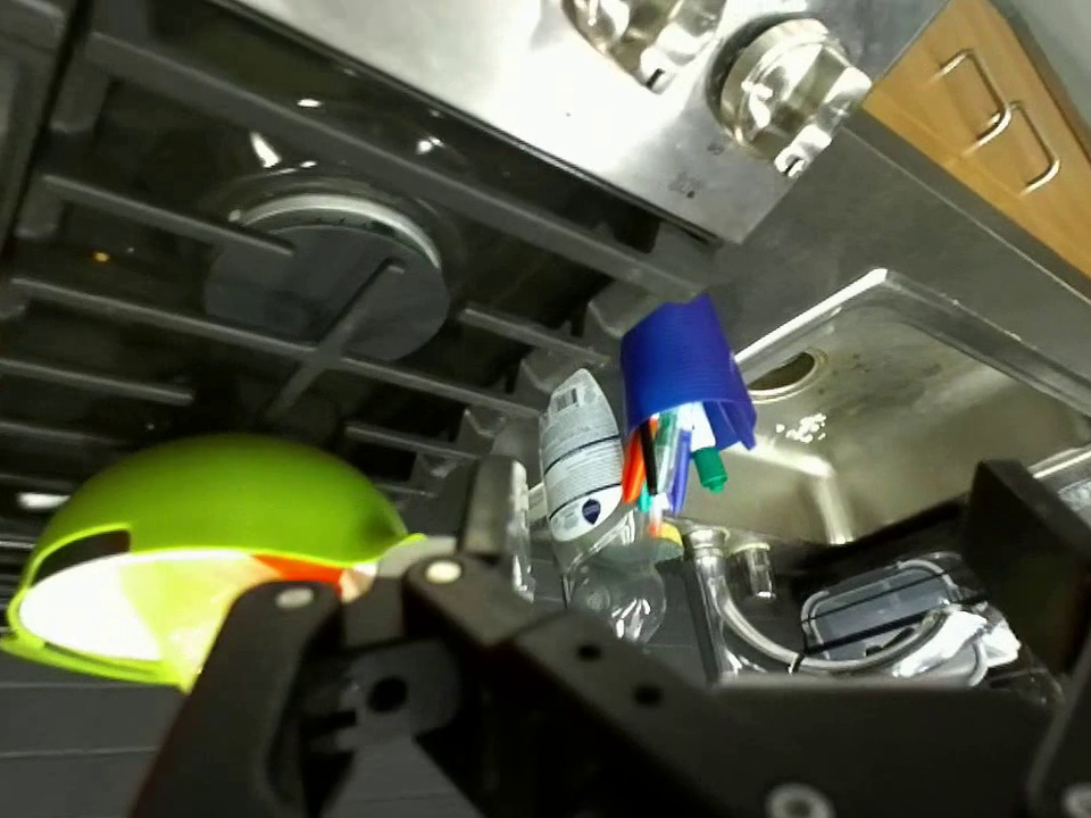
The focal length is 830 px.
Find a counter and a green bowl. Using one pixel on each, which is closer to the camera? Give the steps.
Counter: pixel (842, 216), depth ≈ 49.8 cm
Green bowl: pixel (240, 490), depth ≈ 36.3 cm
Depths: 36.3 < 49.8
Answer: green bowl
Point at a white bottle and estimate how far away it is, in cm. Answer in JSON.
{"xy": [580, 443], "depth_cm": 54.8}
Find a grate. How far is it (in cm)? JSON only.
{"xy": [150, 318], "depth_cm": 33.3}
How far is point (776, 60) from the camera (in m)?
0.30
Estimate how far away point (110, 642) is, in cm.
43.1
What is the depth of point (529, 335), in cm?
37.9
